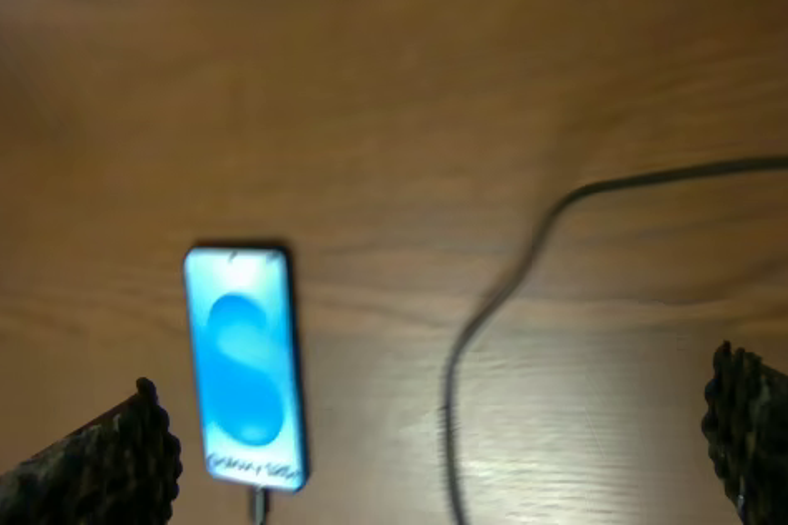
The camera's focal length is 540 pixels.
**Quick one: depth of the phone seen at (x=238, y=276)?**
roughly 0.331 m

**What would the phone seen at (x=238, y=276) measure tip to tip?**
roughly 0.161 m

